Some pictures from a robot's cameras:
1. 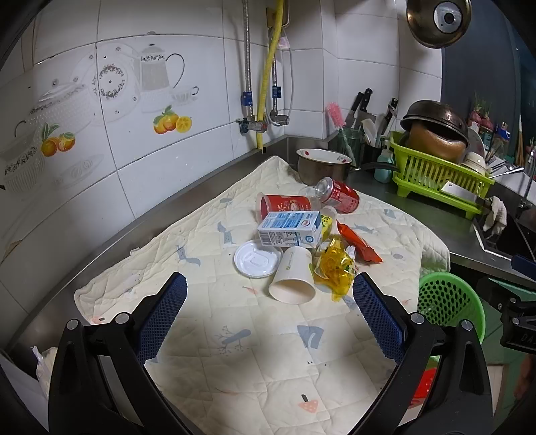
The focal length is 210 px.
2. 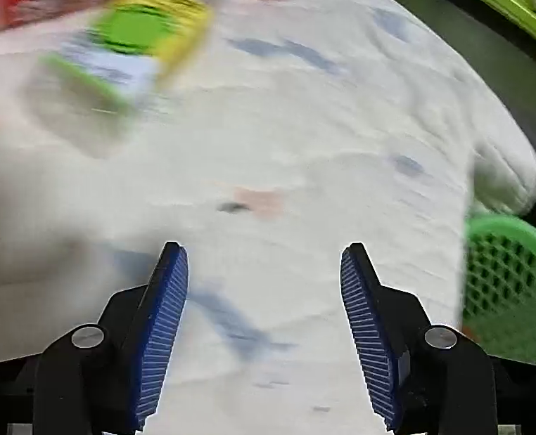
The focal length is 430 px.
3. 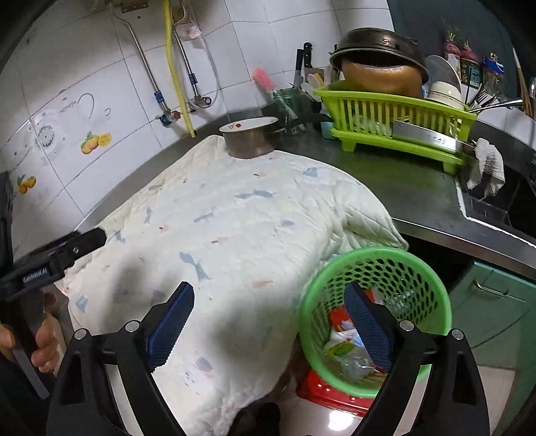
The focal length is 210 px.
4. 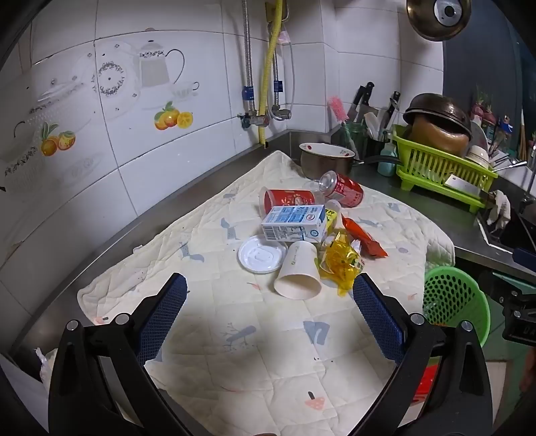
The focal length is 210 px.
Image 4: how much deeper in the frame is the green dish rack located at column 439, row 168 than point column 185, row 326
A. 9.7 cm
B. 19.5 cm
B.
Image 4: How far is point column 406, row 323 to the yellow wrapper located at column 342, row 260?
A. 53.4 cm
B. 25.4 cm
B.
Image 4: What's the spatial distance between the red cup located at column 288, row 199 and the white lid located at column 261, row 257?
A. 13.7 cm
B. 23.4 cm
A.
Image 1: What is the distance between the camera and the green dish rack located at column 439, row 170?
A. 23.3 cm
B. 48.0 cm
B.
